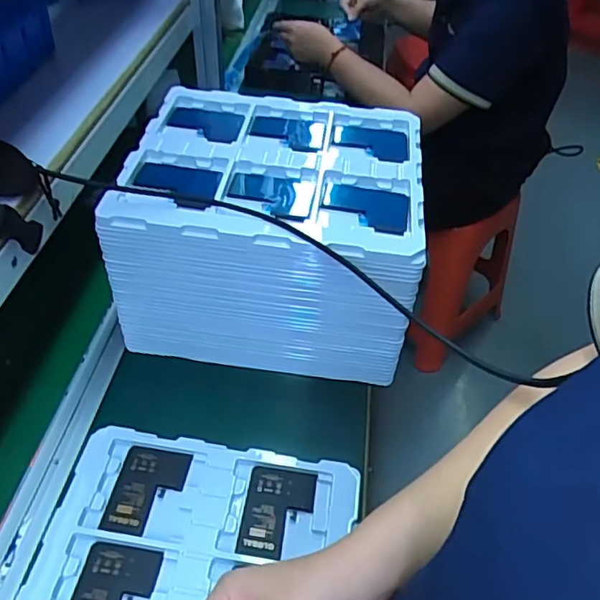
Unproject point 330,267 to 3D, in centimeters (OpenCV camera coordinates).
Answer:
(2.9, -3.1, 55.3)

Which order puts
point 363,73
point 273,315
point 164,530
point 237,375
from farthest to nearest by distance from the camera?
point 363,73, point 237,375, point 273,315, point 164,530

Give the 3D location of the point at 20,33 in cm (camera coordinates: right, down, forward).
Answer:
(-31.3, -29.9, 64.3)

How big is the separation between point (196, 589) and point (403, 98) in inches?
36.17

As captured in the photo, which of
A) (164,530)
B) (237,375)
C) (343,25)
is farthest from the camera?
(343,25)

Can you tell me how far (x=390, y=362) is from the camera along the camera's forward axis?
0.645m

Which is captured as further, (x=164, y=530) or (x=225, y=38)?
(x=225, y=38)

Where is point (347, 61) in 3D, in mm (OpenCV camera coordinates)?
(92, -458, 1101)

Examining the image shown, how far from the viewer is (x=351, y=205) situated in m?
0.597

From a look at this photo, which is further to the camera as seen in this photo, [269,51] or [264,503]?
[269,51]

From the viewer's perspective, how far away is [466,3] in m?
1.032

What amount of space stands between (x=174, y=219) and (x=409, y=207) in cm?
24.1

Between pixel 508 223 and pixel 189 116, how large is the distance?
0.900m

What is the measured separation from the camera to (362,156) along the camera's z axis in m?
0.658

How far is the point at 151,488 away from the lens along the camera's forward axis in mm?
565

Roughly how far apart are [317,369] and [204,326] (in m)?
0.139

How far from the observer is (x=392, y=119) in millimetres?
707

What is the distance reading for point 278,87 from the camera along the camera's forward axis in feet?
4.040

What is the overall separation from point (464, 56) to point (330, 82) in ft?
0.871

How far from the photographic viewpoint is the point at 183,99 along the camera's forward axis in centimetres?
73.3

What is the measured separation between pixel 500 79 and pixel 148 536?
996 mm

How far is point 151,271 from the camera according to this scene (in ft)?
1.945

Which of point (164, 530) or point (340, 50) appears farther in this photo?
point (340, 50)
